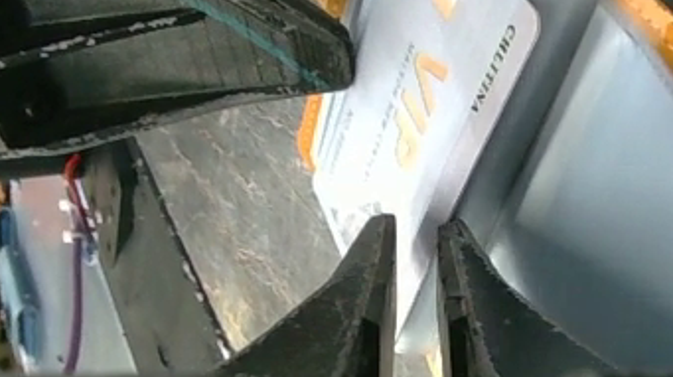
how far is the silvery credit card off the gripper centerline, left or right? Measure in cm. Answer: right 0.6
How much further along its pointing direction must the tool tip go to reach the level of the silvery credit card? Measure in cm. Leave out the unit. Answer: 2.9
